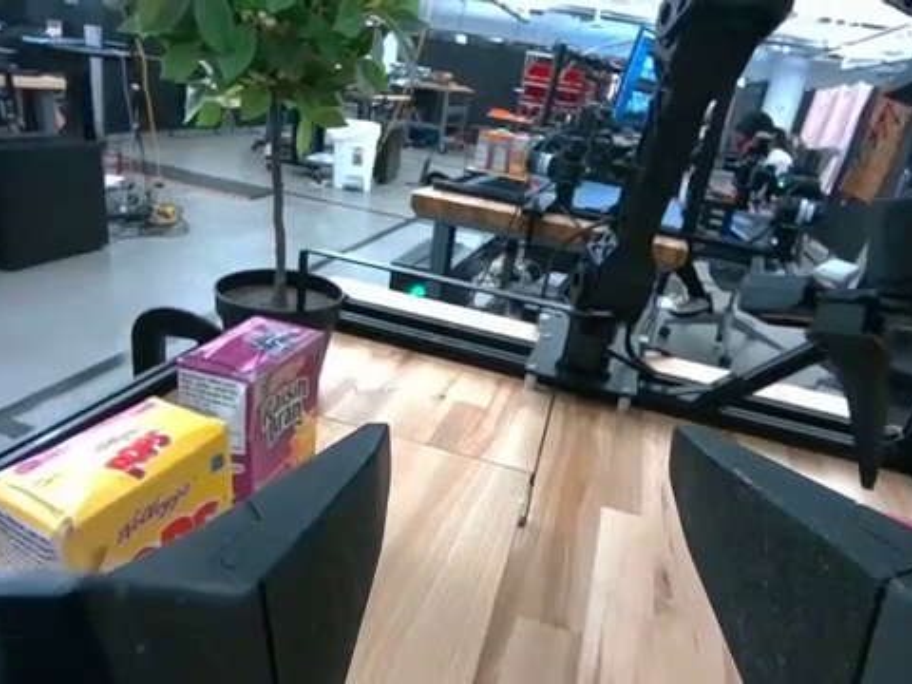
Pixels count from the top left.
Move the end effector until it points at the box at <105, 496> — how far in each direction, sideways and vertical? Give it in millimetres.
Answer: The offset is 133 mm left and 58 mm down.
would 200 mm of forward travel leave the gripper short of the box at <105, 496>
Answer: no
